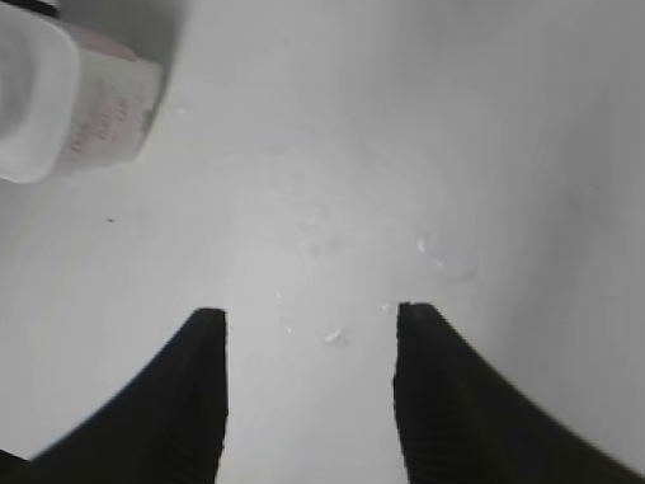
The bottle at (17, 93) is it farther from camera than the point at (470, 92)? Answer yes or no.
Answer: No.
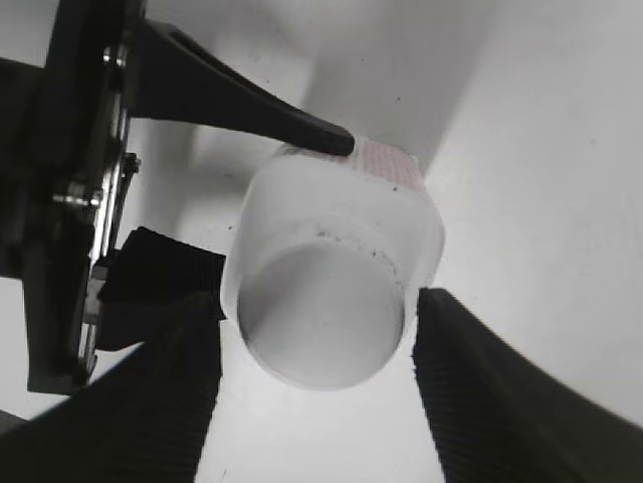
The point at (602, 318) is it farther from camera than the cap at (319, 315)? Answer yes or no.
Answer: Yes.
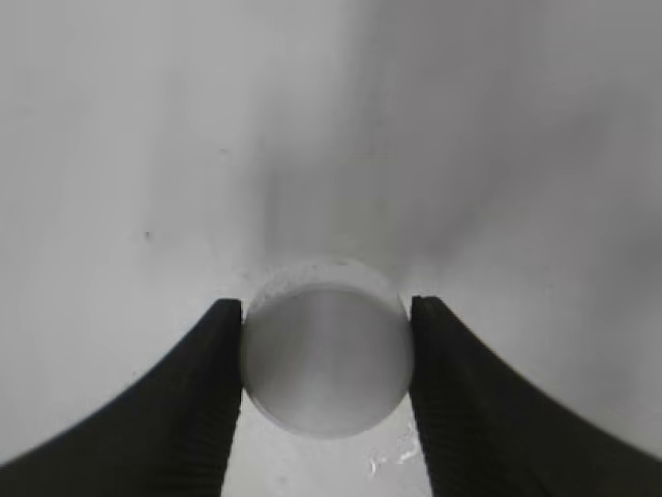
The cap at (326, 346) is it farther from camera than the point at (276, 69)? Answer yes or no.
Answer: No.
